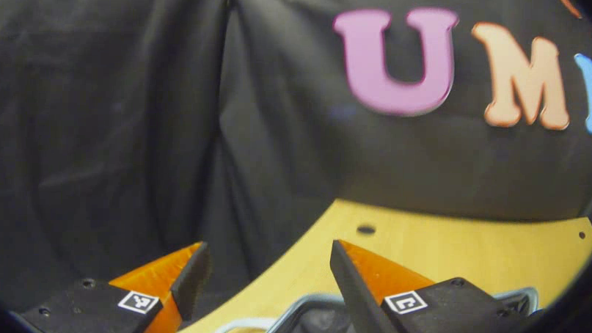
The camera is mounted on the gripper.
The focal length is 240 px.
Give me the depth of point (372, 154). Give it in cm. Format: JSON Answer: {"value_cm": 60.3}
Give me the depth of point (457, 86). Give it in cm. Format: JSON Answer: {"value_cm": 42.8}
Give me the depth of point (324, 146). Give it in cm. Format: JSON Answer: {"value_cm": 66.0}
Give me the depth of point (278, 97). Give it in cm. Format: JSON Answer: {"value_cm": 67.1}
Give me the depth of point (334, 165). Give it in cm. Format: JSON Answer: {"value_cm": 66.9}
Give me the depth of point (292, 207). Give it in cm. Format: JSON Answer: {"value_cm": 79.6}
